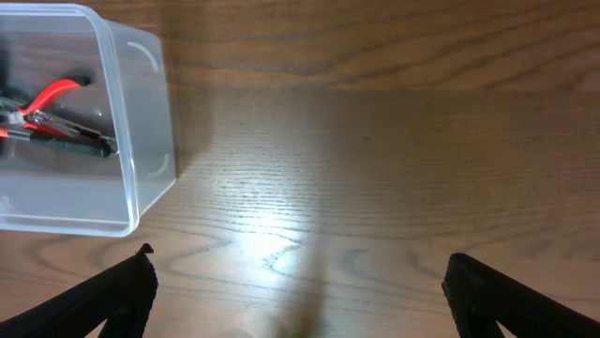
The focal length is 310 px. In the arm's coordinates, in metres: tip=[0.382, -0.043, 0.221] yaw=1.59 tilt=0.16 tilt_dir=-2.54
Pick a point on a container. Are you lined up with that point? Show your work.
Container: pixel (71, 192)
Where the gripper would land: (319, 136)
Error right in the picture ≈ -0.273 m
Error up in the picture ≈ -0.063 m
Picture right, in the arm's axes = (cos(yaw), sin(yaw)) = (cos(1.59), sin(1.59)) = (-0.019, 1.000)
Picture up, in the arm's axes = (-sin(yaw), cos(yaw)) = (-1.000, -0.019)
Move = error right × picture right + error up × picture up = -0.273 × (-0.019, 1.000) + (-0.063) × (-1.000, -0.019) = (0.068, -0.272) m
New position = tip + move = (0.382, -0.043) + (0.068, -0.272) = (0.450, -0.315) m
Distance to move = √(0.068² + (-0.272)²) = 0.280 m
Lined up (within 0.02 m)? 0.280 ≥ 0.02, so no
